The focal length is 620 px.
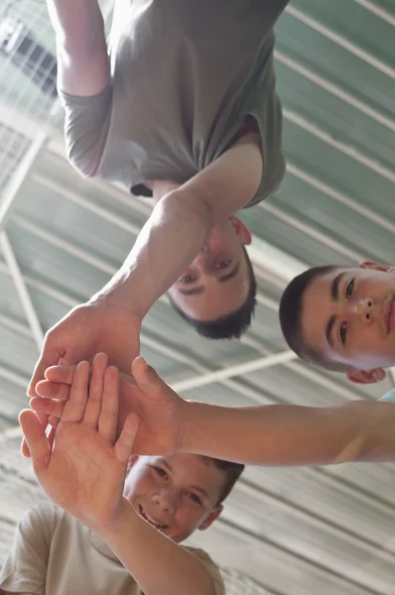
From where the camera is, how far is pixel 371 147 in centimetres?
162

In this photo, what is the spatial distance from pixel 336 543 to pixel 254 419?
1620 mm

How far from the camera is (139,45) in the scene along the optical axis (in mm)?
1144

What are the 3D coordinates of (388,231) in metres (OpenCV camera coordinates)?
(0.53, -0.18, 1.70)

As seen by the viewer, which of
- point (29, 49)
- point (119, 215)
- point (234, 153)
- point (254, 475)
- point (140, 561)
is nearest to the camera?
point (140, 561)

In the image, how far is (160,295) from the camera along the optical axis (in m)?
0.87

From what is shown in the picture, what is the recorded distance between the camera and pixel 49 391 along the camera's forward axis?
68 centimetres

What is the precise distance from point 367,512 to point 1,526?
1.18 metres

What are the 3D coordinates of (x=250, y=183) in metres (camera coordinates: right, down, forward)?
(0.09, -0.20, 1.09)

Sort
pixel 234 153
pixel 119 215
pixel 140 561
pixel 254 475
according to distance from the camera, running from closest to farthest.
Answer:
pixel 140 561 → pixel 234 153 → pixel 119 215 → pixel 254 475

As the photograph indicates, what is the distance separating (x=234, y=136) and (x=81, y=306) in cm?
54

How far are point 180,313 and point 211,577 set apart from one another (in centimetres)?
72

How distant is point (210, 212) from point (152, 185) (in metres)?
0.34

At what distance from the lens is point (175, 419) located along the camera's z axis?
71 centimetres

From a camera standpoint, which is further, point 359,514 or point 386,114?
point 359,514

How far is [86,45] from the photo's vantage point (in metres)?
1.11

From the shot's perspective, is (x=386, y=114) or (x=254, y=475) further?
(x=254, y=475)

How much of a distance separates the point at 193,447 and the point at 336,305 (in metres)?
0.45

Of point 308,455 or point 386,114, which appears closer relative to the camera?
point 308,455

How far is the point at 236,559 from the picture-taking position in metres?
2.21

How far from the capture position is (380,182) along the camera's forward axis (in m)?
1.65

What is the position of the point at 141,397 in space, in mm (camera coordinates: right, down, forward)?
(-63, 112, 696)

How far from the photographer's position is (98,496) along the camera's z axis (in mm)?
677
